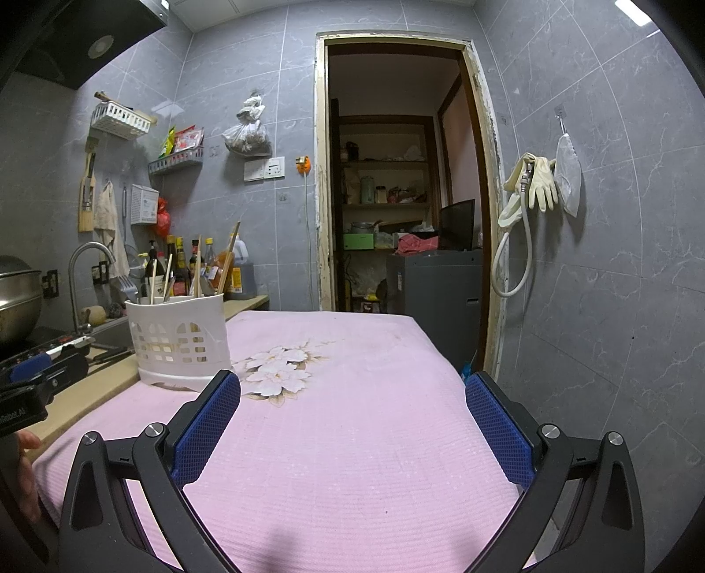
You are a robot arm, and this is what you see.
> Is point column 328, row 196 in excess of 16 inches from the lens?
yes
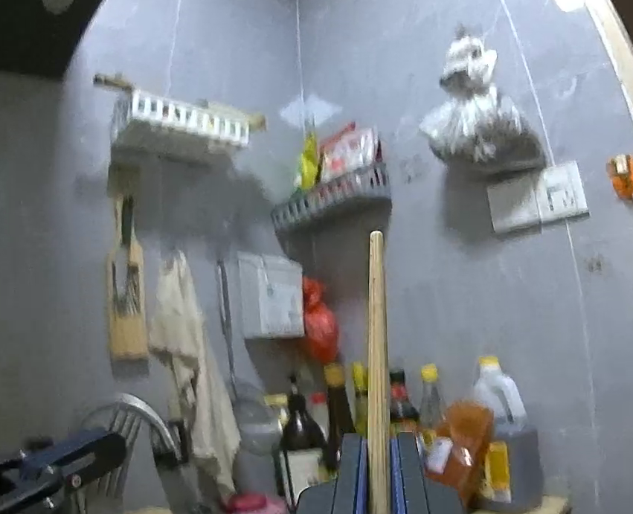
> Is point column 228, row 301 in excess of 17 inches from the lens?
yes
